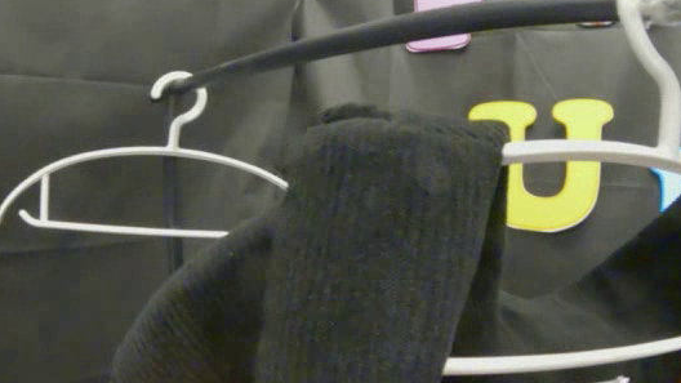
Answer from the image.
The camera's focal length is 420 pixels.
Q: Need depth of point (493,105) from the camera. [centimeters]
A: 83.8 centimetres.
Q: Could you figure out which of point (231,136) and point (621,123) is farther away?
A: Point (231,136).
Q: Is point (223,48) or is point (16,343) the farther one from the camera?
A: Point (223,48).
